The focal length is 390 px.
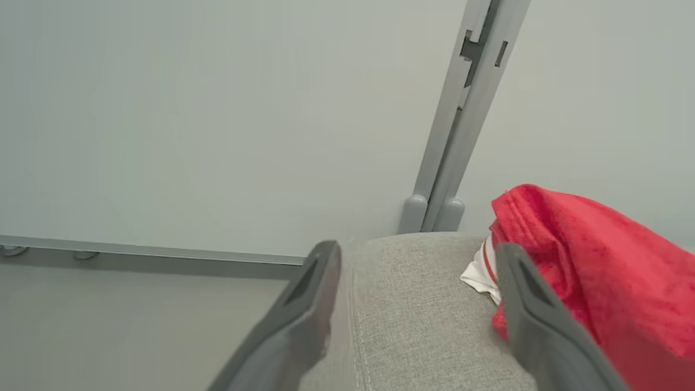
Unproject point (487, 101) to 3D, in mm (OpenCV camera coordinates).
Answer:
(210, -140, 570)

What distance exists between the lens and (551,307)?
0.077 m

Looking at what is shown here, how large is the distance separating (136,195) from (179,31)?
25.7 cm

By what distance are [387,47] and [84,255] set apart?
633 millimetres

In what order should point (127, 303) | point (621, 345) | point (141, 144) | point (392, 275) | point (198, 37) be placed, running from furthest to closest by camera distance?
point (127, 303)
point (141, 144)
point (198, 37)
point (392, 275)
point (621, 345)

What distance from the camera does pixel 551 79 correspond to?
55.0 cm

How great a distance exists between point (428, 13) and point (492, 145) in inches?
8.80

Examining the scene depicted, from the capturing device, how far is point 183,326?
64.6 centimetres

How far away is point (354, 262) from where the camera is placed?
14.22 inches

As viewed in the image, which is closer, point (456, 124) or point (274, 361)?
point (274, 361)

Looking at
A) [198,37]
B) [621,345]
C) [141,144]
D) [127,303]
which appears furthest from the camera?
[127,303]

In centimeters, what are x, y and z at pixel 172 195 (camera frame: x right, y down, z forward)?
(-26.1, 0.2, 63.1)

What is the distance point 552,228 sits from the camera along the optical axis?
0.266 m

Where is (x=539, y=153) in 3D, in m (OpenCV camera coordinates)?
(0.318, -0.070, 0.616)

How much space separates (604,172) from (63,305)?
917 mm

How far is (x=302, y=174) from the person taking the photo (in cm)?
62.1

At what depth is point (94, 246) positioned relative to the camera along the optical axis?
675 millimetres

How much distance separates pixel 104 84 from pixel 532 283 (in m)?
0.594

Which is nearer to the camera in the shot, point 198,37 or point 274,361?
point 274,361

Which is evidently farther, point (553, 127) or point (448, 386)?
point (553, 127)

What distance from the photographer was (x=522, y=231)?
27.0 cm

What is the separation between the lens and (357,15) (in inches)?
19.94

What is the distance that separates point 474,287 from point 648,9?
1.619ft
